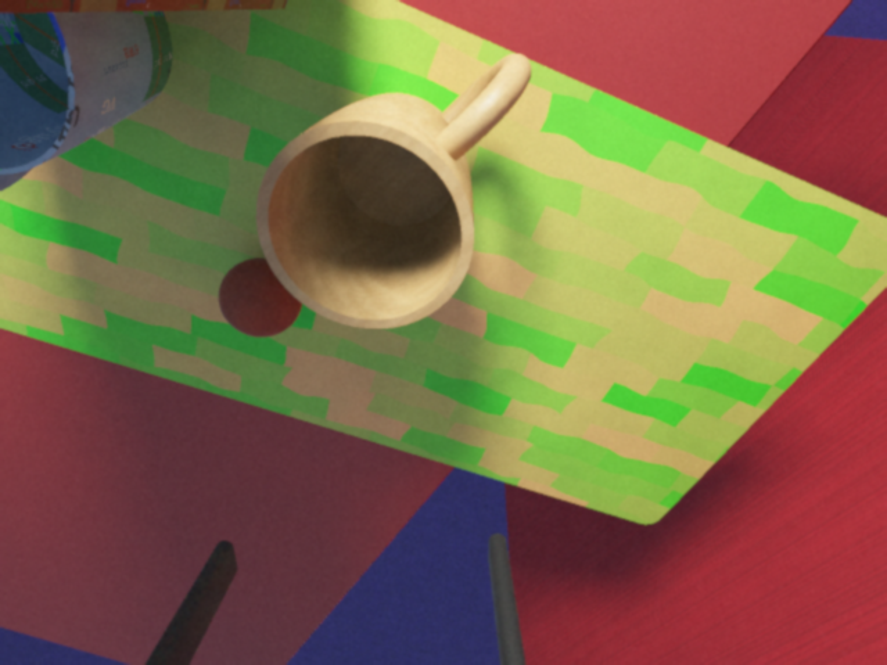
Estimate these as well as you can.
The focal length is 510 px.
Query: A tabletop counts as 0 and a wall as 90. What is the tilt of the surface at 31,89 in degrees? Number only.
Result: 83
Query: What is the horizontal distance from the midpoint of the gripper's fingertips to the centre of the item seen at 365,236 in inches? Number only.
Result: 3
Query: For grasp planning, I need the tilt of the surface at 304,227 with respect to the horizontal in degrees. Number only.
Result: 88
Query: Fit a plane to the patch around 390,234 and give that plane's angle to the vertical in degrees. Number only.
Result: 5
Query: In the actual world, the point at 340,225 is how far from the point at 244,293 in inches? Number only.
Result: 2
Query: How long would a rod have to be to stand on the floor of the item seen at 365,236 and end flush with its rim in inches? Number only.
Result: 3
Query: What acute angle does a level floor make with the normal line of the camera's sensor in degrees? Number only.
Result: 57
